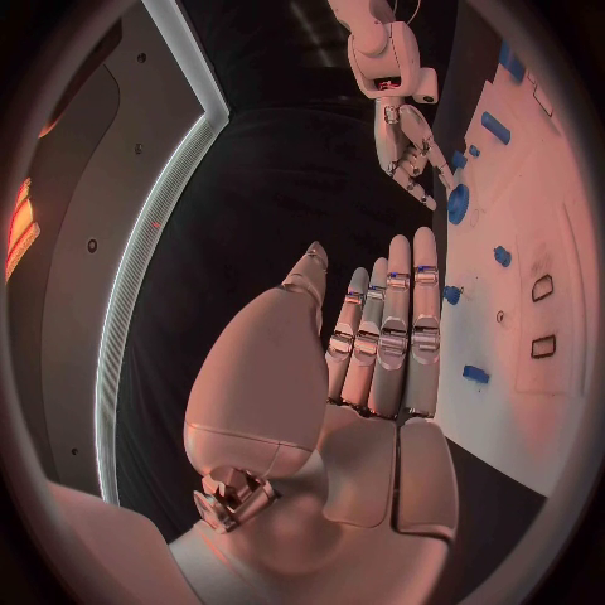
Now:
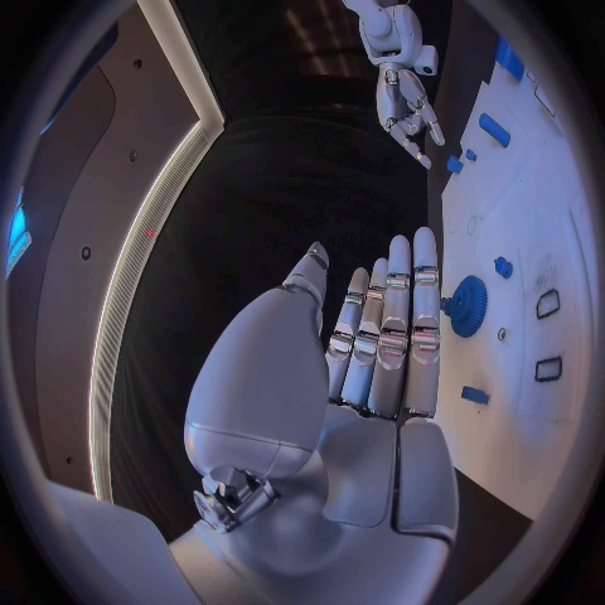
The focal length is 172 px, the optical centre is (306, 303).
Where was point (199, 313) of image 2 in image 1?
[206, 303]
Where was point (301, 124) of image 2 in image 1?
[307, 117]
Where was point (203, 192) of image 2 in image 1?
[209, 184]
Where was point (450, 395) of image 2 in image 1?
[452, 375]
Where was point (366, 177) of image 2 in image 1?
[371, 170]
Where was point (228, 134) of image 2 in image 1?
[233, 126]
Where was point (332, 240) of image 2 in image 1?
[335, 234]
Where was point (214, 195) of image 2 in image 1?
[220, 188]
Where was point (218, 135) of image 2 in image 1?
[223, 127]
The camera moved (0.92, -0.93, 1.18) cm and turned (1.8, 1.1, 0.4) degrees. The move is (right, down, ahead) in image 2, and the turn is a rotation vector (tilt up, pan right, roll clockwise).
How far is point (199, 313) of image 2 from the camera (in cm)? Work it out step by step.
In image 1: (206, 303)
Lens distortion: too large to triangulate
Depth ≈ 63.1 cm
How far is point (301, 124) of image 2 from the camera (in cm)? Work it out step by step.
In image 1: (307, 117)
Lens distortion: small
With the camera's turn undone = (307, 117) rotated by (-1.8, -1.1, -0.4) degrees = (302, 128)
Shift in y = 128 − 124 = 4 px, too small to triangulate
Depth ≈ 79.1 cm
